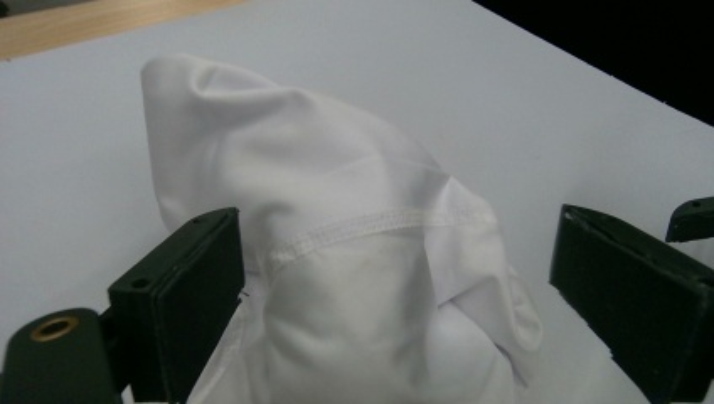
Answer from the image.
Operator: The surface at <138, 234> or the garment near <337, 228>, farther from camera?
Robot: the surface at <138, 234>
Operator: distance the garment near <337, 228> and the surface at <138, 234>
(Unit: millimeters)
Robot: about 123 mm
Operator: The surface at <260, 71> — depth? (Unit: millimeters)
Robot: about 267 mm
